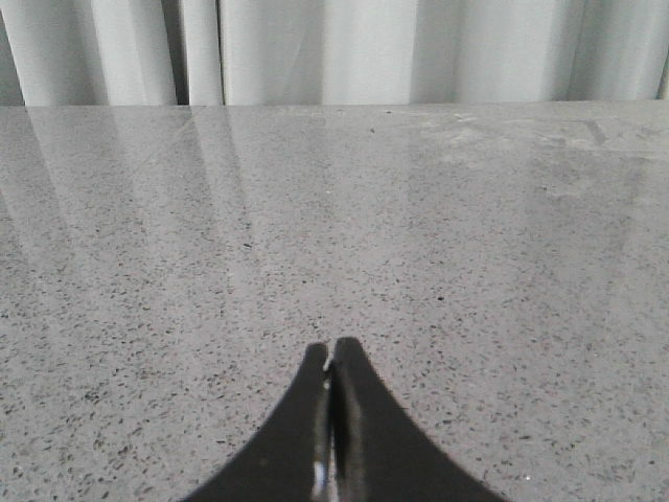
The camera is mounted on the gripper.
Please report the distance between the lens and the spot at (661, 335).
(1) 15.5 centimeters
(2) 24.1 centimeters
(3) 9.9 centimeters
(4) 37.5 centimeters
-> 2
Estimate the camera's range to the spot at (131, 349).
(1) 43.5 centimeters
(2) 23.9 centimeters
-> 2
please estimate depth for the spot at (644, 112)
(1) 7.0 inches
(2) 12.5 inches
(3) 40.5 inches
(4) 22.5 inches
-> 4
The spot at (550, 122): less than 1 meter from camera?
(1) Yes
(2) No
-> 1
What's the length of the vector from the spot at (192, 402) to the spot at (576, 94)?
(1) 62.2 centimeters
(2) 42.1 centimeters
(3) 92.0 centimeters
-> 1
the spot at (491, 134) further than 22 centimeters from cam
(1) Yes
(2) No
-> 1
